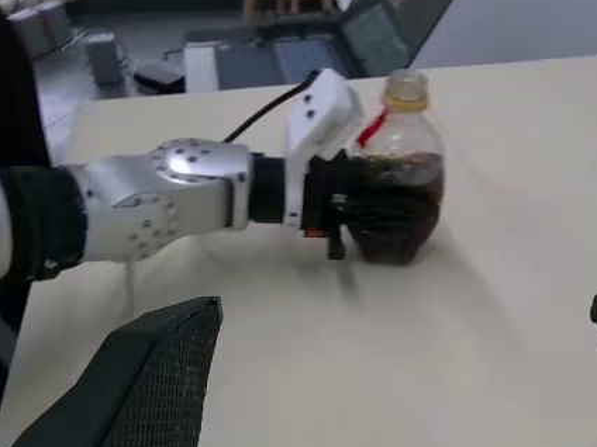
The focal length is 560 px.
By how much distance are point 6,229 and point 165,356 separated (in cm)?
28.3

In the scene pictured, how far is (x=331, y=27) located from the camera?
1.117 meters

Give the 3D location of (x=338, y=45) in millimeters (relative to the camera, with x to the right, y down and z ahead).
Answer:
(79, -338, 1081)

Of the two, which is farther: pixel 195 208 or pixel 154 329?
pixel 195 208

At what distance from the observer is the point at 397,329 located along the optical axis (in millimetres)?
392

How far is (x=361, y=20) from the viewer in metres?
1.029

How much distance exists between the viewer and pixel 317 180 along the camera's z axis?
380mm

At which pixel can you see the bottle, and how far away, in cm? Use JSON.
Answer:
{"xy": [394, 169], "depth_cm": 39.3}

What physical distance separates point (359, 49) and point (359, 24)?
5.9 cm

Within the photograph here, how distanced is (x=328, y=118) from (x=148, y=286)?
19.8 centimetres

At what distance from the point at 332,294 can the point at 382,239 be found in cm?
5.6

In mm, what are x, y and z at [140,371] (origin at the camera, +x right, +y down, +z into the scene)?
(-20, 19, 70)

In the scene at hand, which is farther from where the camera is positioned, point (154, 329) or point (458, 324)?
point (458, 324)

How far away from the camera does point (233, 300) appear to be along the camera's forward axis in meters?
0.422

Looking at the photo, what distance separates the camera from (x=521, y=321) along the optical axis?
0.390 metres

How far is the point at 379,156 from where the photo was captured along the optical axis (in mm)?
392

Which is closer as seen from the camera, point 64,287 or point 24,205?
point 24,205

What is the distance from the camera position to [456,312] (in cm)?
40.0
